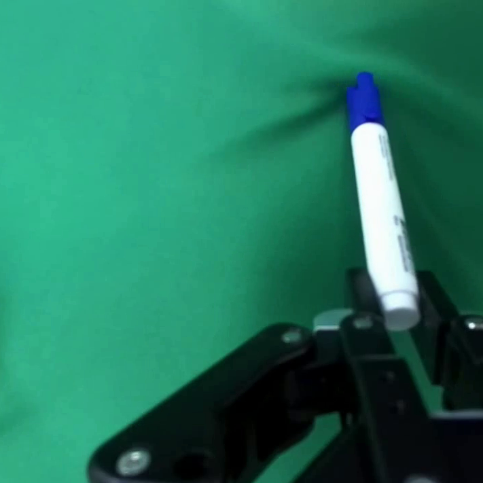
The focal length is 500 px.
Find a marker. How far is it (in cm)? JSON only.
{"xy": [390, 265], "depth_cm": 15.8}
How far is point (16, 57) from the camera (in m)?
0.228
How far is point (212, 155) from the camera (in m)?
0.234
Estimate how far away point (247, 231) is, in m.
0.233
